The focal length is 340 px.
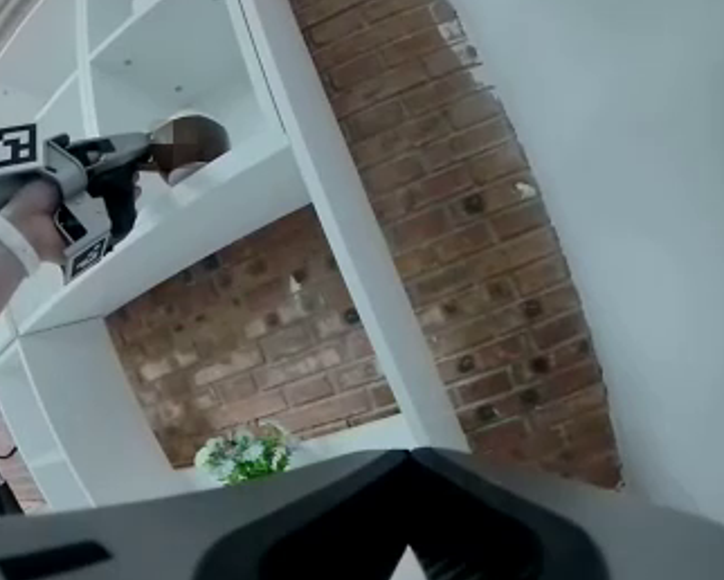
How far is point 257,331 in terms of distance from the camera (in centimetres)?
76.0

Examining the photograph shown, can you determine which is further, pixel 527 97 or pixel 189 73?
pixel 189 73

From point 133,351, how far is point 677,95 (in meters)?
1.167

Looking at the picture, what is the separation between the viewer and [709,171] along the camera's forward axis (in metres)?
0.179

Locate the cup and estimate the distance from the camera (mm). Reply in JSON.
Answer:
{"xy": [189, 140], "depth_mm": 372}

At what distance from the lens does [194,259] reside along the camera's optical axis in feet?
2.178

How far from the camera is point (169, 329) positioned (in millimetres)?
820

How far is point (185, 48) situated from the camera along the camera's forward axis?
488 mm

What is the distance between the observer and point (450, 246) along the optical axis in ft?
2.091

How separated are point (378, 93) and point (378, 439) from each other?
0.685 m

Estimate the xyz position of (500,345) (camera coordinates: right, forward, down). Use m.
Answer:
(0.277, 0.639, 0.113)

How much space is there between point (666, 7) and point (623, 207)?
0.240m

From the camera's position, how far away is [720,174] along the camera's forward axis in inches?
6.61

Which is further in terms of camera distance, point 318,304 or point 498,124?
point 318,304

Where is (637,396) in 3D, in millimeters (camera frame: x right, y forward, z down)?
(464, 450, 189)

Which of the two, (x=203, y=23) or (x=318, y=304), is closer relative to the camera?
(x=203, y=23)

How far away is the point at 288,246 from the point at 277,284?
0.284 ft

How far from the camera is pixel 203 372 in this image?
0.813 meters
